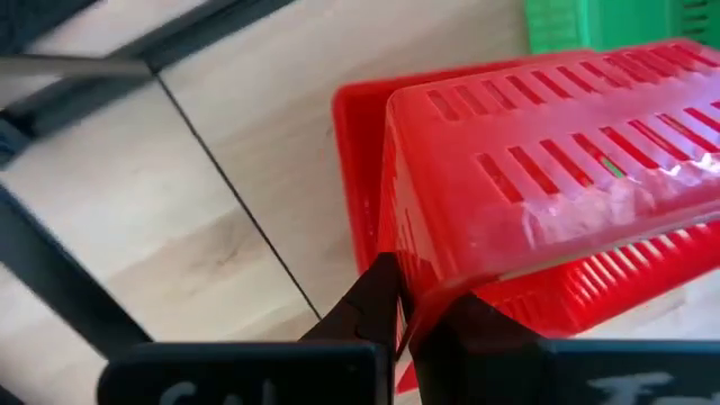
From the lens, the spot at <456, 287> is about 0.063 meters away.
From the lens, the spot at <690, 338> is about 0.390 meters away.
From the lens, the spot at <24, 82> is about 0.197 meters away.
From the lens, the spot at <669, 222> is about 0.067 meters away.
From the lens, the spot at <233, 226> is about 0.261 meters away.
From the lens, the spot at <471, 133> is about 0.082 meters away.
